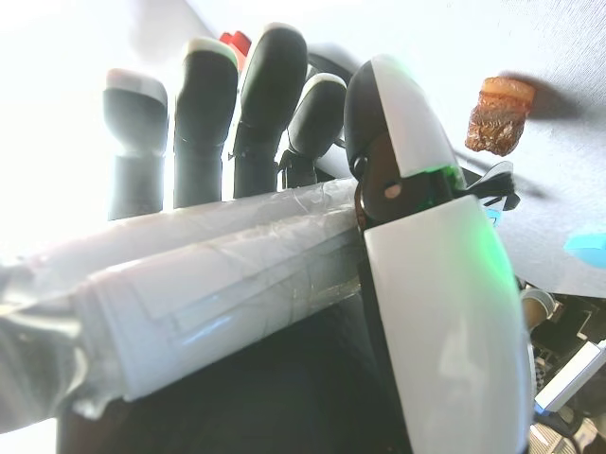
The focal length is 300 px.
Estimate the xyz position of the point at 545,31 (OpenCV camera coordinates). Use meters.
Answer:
(0.111, -0.098, 0.129)

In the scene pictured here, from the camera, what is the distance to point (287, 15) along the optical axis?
0.776 ft

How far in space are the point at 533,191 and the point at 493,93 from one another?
14.7 cm

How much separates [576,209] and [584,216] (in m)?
0.011

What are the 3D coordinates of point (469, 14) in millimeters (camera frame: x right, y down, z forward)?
(83, -116, 145)

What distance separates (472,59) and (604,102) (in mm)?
71

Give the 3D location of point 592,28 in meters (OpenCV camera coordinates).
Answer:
(0.121, -0.090, 0.116)

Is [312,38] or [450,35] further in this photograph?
[312,38]

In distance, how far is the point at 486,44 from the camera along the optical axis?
15.6 cm

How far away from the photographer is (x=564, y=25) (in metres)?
0.121

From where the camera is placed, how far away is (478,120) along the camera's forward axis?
0.577ft

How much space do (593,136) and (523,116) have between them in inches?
1.87

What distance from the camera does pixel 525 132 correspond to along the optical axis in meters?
0.203

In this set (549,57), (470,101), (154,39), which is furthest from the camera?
(154,39)

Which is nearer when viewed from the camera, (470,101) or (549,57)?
(549,57)

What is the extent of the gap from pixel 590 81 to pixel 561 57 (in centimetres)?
2.0

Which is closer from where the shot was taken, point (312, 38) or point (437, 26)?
point (437, 26)

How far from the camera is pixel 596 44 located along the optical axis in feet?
0.396

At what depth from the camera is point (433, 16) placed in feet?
0.524

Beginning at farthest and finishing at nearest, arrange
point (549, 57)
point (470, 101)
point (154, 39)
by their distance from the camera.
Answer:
1. point (154, 39)
2. point (470, 101)
3. point (549, 57)

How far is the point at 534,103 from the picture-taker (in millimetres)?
174

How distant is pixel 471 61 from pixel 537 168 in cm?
11.7

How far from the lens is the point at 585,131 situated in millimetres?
168
